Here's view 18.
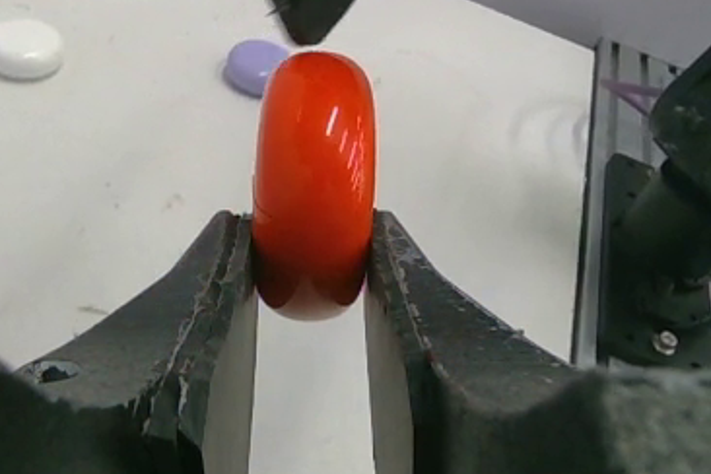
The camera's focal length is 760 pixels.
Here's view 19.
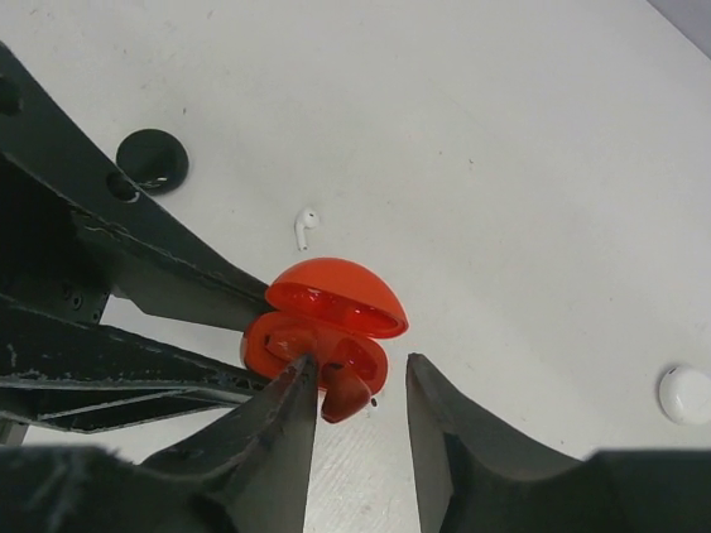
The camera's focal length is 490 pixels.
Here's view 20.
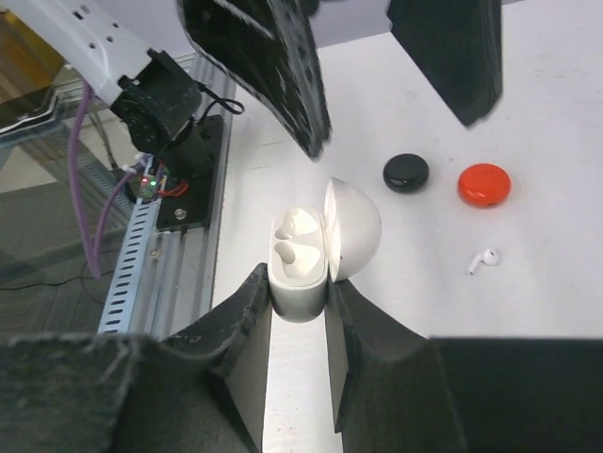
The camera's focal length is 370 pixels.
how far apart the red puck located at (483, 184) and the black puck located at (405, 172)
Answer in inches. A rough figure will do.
Around 3 inches

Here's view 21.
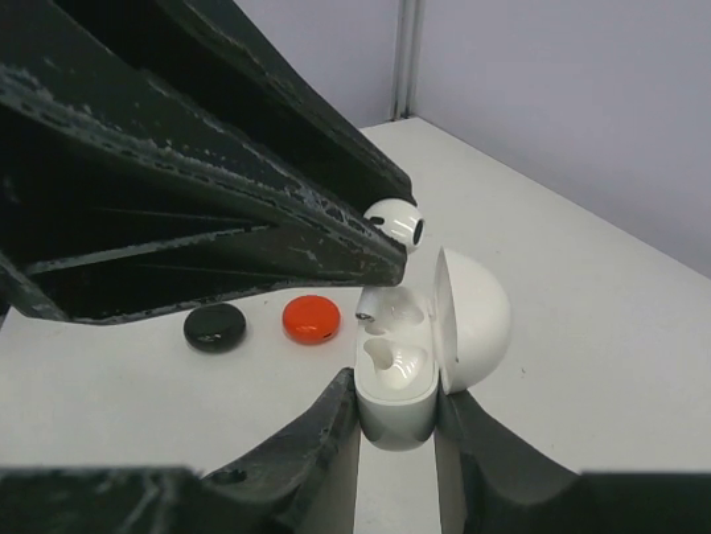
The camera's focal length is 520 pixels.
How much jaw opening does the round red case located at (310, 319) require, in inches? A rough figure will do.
Around 2 inches

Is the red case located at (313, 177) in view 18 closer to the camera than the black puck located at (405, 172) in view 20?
Yes

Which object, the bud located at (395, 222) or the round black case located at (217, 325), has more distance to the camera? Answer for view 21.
The round black case

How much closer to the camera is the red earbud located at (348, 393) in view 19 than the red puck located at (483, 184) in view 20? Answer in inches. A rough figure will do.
8 inches

